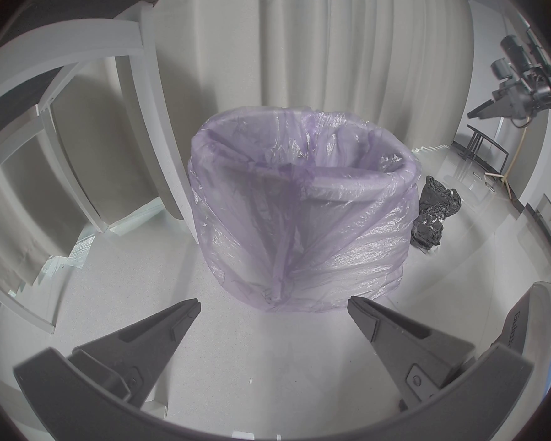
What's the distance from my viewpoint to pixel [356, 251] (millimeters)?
112 mm.
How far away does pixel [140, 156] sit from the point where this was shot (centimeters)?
32.1 cm.
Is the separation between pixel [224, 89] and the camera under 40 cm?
Yep.
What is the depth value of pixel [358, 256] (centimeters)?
11.4 cm.
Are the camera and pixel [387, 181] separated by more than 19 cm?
Nope.
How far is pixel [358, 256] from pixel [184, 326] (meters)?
0.125 m.
